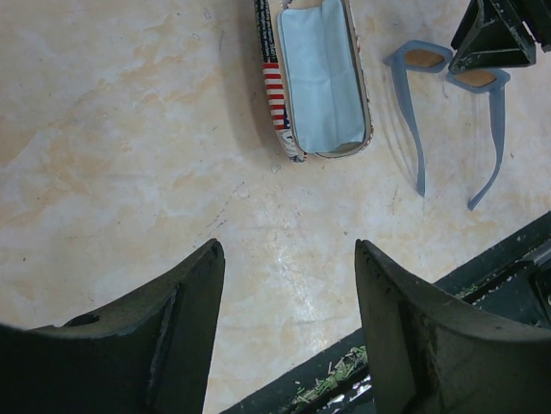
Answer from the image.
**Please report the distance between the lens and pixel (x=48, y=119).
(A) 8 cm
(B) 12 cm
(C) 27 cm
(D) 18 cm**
(C)

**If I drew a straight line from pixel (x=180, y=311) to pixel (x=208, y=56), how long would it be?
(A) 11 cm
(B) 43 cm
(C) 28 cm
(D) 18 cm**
(C)

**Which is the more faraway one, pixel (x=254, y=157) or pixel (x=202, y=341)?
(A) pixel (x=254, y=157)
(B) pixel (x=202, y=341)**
(A)

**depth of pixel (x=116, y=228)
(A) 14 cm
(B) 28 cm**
(B)

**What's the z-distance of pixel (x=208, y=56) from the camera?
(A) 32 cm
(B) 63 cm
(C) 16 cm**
(A)

